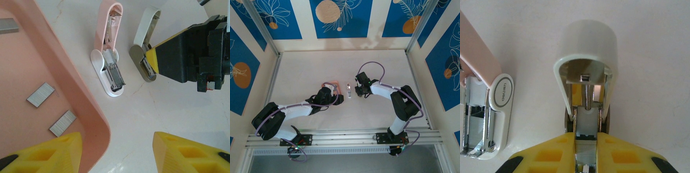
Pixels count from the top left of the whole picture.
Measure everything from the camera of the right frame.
Does the grey stapler @ (587, 50) lie closer than 10 centimeters to the tips of the claw? Format: JSON
Answer: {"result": true}
